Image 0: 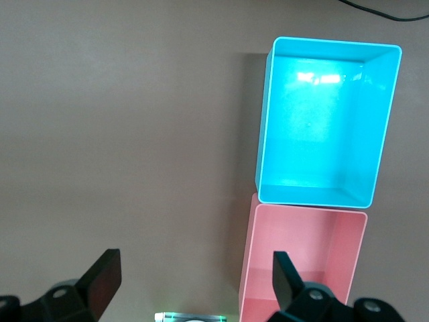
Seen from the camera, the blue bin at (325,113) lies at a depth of sixty centimetres.
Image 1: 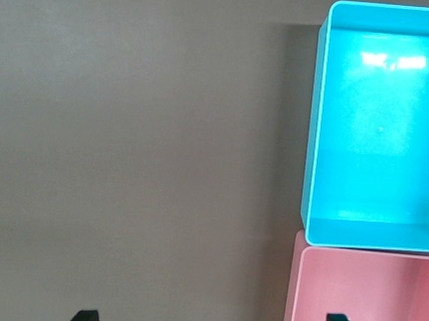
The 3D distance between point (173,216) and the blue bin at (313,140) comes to twenty-six centimetres.
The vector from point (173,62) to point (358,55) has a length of twenty-eight centimetres.
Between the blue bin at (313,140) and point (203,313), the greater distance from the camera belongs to point (203,313).
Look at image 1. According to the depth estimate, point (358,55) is fifty-eight centimetres from the camera.
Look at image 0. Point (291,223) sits sixty-five centimetres from the camera.
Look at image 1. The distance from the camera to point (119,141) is sixty-one centimetres.
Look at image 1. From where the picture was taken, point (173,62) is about fifty-nine centimetres away.
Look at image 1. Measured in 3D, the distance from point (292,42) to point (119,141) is thirty-one centimetres.
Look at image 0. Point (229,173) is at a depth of sixty-two centimetres.
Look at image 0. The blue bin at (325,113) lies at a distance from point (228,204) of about thirty-one centimetres.
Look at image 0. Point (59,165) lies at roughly sixty-one centimetres from the camera.
